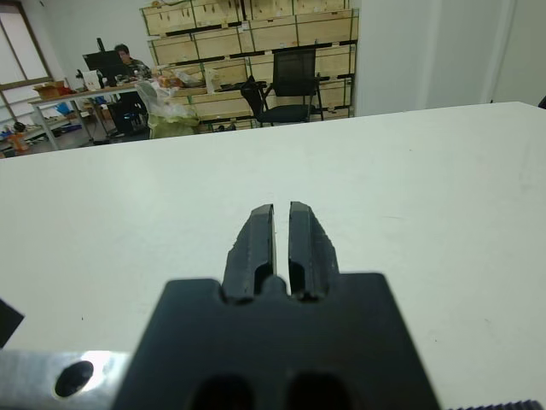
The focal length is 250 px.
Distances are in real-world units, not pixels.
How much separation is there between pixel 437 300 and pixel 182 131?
255.4 cm

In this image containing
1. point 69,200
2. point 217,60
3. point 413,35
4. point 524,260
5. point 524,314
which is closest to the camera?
point 524,314

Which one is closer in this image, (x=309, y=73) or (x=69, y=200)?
(x=69, y=200)

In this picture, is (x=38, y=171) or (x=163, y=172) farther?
(x=38, y=171)

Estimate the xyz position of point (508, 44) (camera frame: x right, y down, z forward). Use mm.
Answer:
(1743, -1345, 1871)

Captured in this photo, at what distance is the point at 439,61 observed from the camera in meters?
2.10

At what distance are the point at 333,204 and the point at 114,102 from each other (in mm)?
4258

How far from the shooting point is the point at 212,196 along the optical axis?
31.2cm

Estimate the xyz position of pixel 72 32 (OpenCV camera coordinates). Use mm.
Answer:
(-2965, -2641, 3452)

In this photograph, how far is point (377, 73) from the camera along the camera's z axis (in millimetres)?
2224

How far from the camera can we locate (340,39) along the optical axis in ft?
7.32

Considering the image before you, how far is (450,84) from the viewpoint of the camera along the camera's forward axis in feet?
7.12

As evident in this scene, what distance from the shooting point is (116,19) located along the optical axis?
331.4 centimetres

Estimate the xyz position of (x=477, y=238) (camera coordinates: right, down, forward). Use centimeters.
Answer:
(15.6, 1.6, 20.1)

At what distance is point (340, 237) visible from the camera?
0.722 ft

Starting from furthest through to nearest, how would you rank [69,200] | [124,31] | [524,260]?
[124,31] → [69,200] → [524,260]

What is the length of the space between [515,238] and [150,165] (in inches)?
19.03

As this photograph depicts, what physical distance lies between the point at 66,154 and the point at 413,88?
2.56 m

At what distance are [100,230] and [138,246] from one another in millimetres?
69

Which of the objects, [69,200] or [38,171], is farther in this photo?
[38,171]

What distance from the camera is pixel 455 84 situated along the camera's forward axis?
216.7 centimetres

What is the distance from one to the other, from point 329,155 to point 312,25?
7.976ft

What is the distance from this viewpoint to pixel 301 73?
2.14 meters
